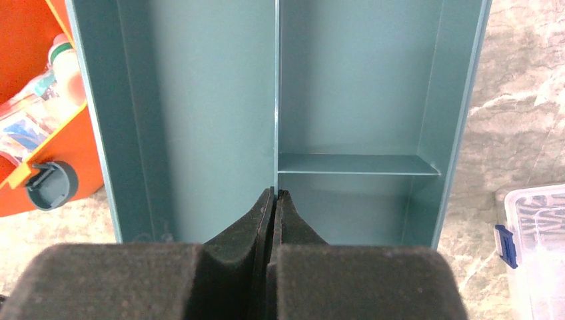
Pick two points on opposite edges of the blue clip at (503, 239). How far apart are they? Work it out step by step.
True span: about 3.0 cm
Opposite edges: (501, 225), (509, 265)
Span in pixels = sqrt((509 - 501)^2 + (265 - 225)^2) = 41 px
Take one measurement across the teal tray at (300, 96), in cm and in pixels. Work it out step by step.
True span: about 15.4 cm
Opposite edges: (93, 123), (464, 123)
Span in pixels = 464 - 93 = 371 px
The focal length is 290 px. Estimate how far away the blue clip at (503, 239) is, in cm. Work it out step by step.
Distance from the camera = focal length * true span / span in pixels = 290 * 3.0 / 41 = 21.2 cm
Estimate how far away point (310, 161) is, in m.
0.14
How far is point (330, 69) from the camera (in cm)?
14.1
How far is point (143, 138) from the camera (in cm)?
14.9
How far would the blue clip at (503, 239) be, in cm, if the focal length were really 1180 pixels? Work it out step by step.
Distance from the camera = focal length * true span / span in pixels = 1180 * 3.0 / 41 = 86.3 cm
